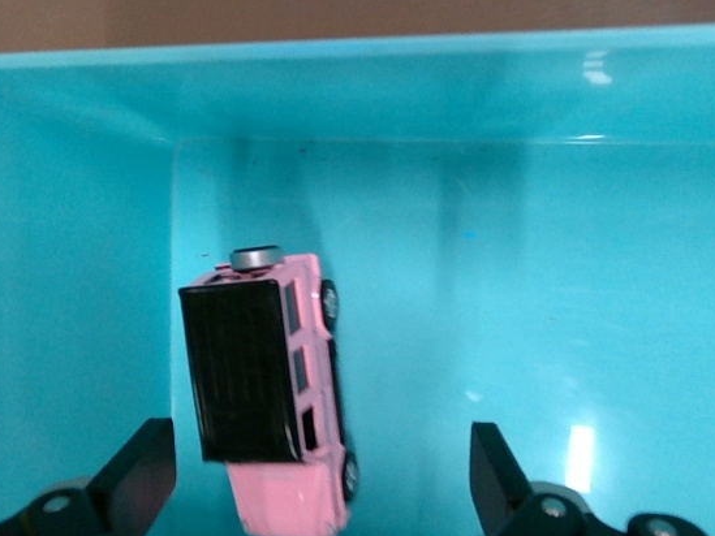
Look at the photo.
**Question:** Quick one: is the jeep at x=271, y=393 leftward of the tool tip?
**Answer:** yes

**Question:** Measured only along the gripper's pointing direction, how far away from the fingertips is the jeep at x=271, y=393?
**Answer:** 3 cm

